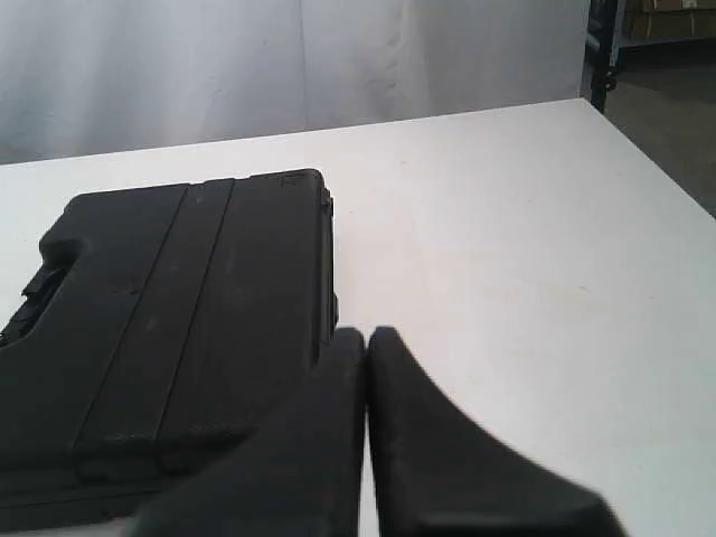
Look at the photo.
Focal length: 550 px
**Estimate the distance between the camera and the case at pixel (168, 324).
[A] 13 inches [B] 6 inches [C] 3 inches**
[A]

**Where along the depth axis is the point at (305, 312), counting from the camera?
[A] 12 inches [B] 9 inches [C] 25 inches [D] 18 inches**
[A]

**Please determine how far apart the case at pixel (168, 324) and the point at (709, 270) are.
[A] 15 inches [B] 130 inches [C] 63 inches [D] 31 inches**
[A]

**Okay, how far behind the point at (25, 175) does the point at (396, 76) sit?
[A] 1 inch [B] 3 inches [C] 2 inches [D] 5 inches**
[D]

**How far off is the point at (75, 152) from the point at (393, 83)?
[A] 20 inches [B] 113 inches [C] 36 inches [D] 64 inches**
[A]

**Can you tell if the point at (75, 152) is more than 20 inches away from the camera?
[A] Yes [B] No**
[A]

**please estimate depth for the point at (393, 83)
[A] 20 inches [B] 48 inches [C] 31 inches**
[C]

